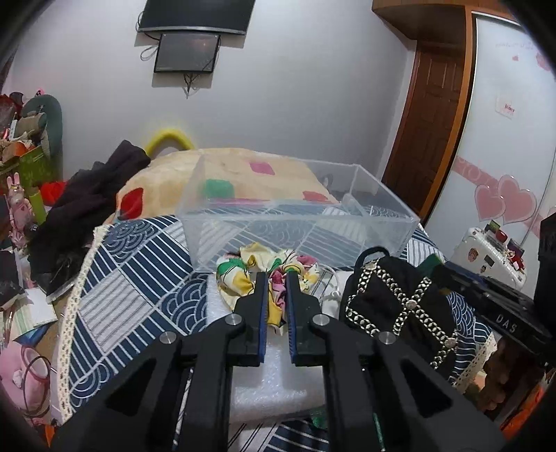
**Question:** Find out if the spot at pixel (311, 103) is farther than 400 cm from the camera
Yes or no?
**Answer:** No

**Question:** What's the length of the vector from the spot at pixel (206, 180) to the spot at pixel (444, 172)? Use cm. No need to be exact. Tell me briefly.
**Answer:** Roughly 133 cm in a straight line.

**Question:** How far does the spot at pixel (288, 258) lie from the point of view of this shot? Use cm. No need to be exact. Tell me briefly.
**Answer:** Maybe 16 cm.

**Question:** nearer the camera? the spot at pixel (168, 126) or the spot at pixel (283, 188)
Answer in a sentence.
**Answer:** The spot at pixel (283, 188) is in front.

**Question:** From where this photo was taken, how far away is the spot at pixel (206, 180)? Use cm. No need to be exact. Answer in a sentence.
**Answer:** It's 31 cm away.

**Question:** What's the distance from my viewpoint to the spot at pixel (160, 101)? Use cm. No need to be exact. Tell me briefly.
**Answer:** 109 cm, roughly.

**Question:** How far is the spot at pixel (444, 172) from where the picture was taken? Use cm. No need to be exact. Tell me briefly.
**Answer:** 99 cm, roughly.

